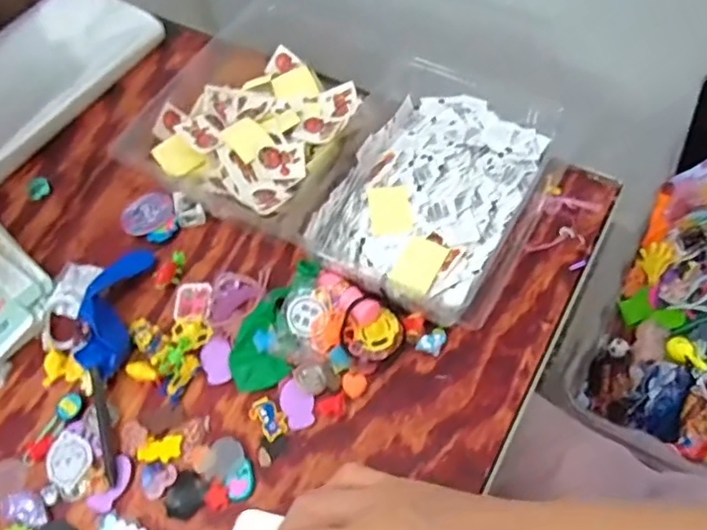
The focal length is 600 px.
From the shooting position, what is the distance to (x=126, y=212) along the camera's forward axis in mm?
522

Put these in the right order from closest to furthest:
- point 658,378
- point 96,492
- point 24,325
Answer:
point 96,492
point 24,325
point 658,378

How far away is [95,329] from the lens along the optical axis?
1.473 feet

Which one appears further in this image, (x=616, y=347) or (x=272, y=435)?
(x=616, y=347)

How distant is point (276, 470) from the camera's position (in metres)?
0.407

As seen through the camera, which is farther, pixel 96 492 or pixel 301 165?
pixel 301 165

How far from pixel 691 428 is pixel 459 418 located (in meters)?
0.316

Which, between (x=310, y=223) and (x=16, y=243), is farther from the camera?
(x=16, y=243)

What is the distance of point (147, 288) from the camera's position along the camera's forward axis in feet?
1.613

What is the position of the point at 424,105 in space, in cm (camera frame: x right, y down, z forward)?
(6.3, -14.1, 53.4)

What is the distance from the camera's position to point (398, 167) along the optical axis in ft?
1.589

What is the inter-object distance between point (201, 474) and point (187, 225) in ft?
0.685

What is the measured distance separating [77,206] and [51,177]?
0.042 metres

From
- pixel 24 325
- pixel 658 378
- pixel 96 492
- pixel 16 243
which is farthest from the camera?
pixel 658 378

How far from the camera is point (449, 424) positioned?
0.411 metres

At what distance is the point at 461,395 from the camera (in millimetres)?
420

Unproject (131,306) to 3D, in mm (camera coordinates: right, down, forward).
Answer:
(-175, 33, 479)

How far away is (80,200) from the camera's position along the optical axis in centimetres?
54.0

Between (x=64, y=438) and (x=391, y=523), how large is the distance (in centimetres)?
28.8

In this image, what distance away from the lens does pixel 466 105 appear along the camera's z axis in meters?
0.513

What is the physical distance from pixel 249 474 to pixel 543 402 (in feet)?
0.948

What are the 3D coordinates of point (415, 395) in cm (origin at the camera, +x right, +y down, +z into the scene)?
(4.4, 9.2, 42.3)

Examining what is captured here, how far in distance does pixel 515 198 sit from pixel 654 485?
0.252m
